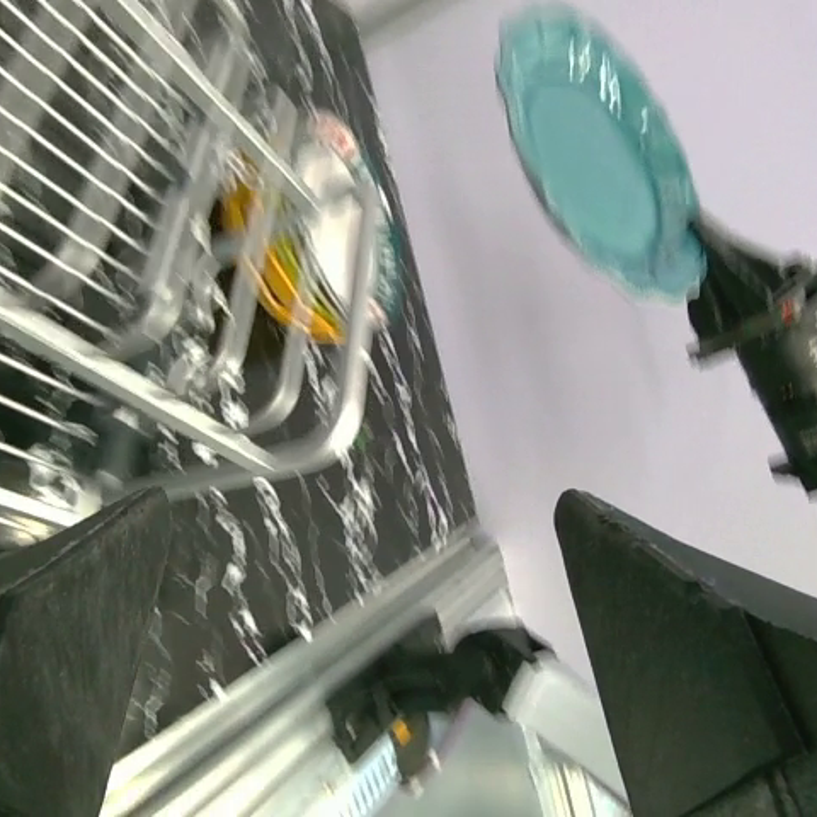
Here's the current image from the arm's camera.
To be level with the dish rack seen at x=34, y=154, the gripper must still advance 336 mm.
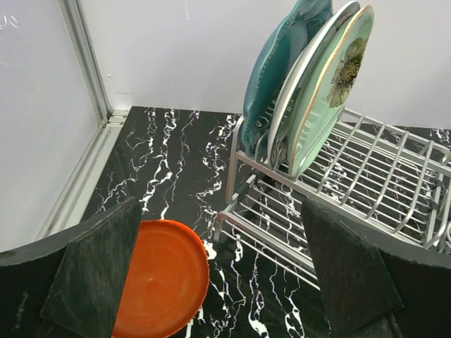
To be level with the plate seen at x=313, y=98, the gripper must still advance 123 mm.
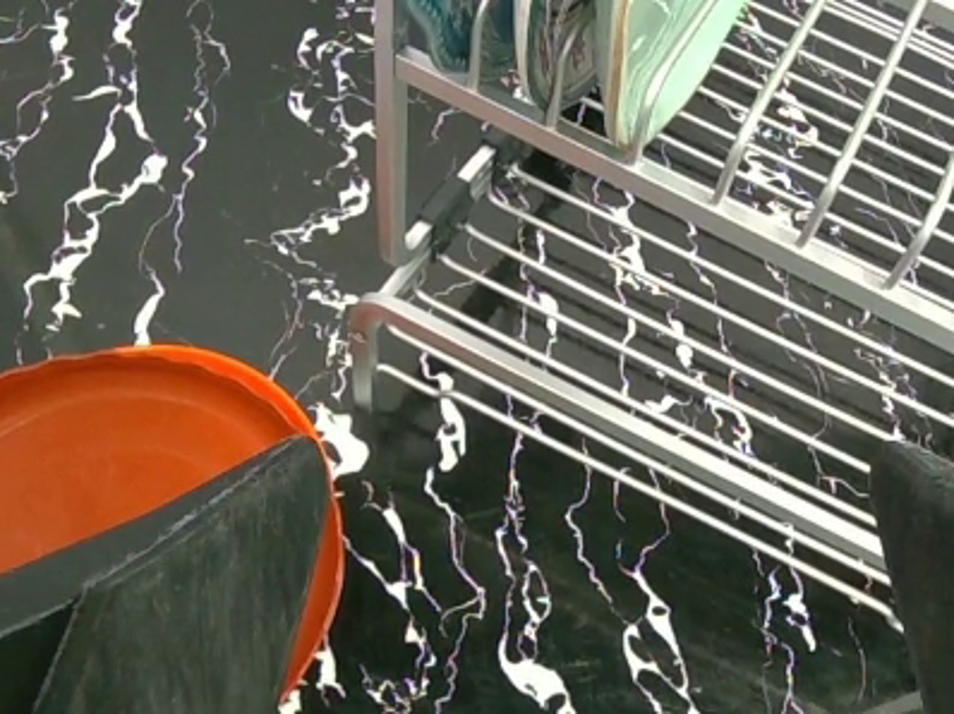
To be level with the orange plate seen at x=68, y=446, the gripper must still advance 132 mm.
